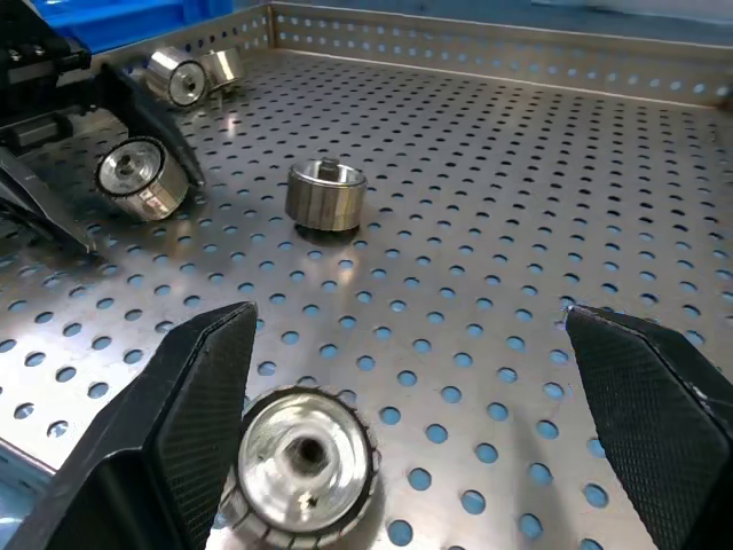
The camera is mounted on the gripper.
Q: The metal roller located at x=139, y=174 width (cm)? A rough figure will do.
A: 5 centimetres.
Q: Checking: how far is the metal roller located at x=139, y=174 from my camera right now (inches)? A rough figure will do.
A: 10 inches.
